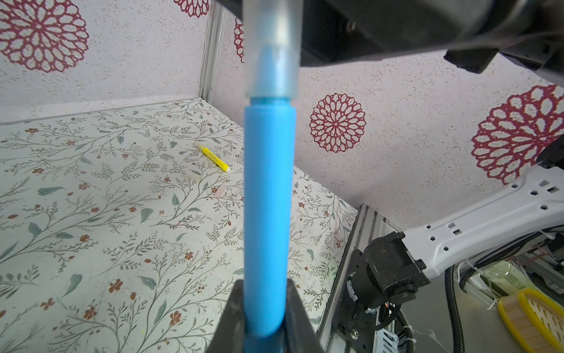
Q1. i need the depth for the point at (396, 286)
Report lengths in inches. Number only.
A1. 13.0

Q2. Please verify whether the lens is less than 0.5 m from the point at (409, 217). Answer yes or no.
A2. No.

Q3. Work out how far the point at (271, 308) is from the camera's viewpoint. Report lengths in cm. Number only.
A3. 6.7

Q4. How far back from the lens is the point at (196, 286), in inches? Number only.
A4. 12.3

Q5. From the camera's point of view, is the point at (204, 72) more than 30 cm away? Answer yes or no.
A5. Yes.

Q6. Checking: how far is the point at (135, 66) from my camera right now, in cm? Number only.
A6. 56.6

